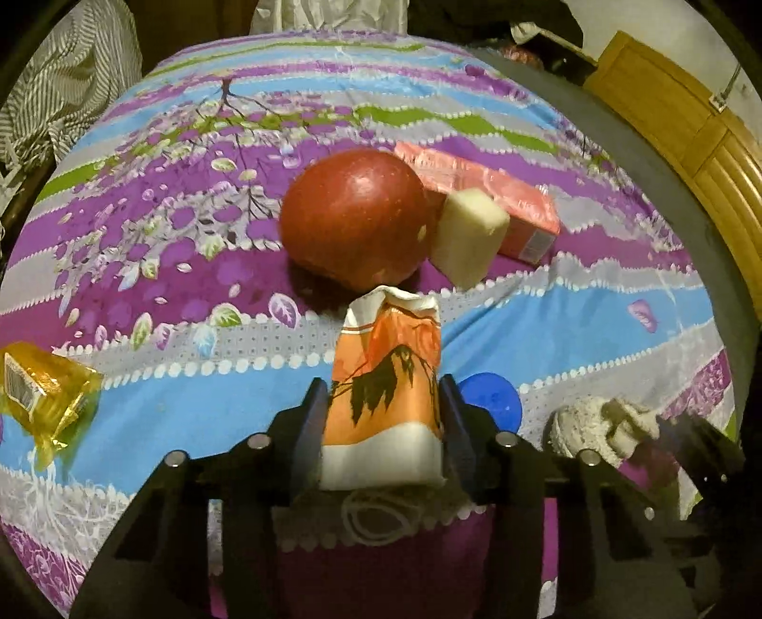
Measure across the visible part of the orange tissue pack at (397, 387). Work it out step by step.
Physical size ≈ 4.0 cm
Edge pixels: (332, 388), (437, 387)
Apparent size = √((437 - 332)² + (388 - 387)²) = 105 px
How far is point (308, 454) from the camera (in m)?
0.083
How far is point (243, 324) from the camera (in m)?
0.133
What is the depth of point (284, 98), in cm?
25.6
